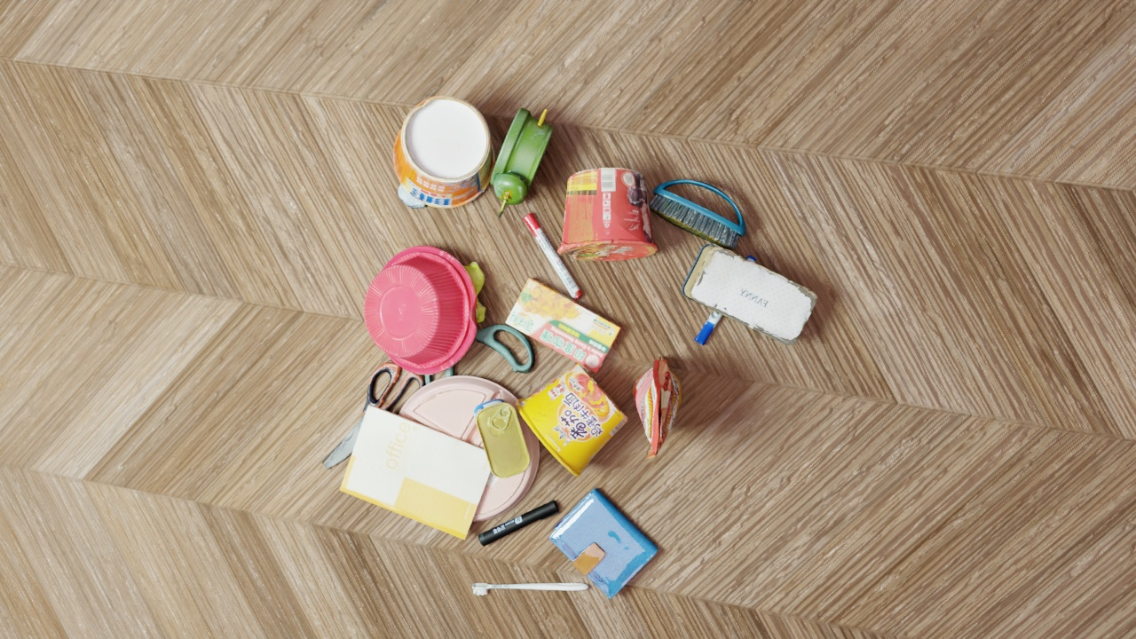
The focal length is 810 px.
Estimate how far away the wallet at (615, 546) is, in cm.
120.9
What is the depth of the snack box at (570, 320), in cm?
120.5
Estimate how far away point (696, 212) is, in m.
1.126
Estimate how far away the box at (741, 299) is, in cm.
113.4
